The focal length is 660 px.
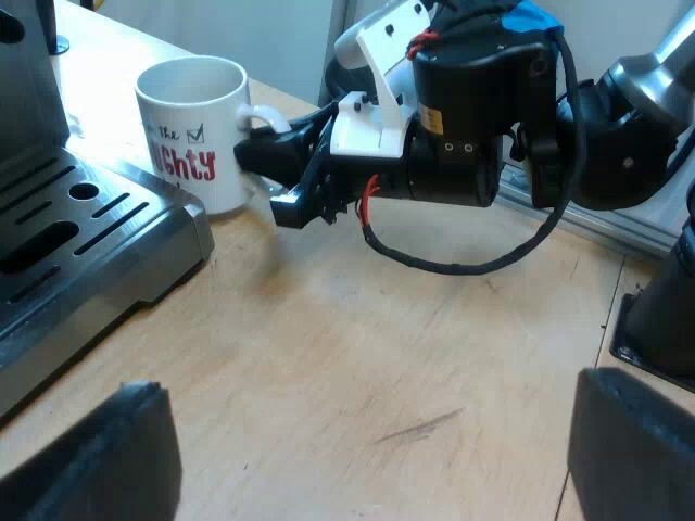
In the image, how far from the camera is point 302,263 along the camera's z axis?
0.515 m

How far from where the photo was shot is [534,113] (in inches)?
13.95

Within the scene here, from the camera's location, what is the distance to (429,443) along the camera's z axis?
416 millimetres

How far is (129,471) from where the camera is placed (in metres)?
0.098

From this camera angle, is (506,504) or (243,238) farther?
(243,238)

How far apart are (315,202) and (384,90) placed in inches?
3.23

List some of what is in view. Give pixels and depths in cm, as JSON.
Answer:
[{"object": "grey wall", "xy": [277, 38], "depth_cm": 140.5}]

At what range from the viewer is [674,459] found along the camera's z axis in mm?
86

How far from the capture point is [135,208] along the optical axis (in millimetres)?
442

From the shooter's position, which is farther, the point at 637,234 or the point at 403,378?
the point at 637,234

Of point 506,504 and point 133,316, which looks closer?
point 506,504

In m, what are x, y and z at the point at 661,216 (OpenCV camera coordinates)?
(0.278, -0.055, 0.605)

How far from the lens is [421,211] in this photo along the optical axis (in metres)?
0.594

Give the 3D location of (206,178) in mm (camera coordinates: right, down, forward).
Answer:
(-110, -72, 485)

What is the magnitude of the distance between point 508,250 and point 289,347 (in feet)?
0.751

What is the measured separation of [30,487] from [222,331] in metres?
0.374

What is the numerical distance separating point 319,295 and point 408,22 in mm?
202

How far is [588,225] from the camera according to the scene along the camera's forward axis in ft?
1.965
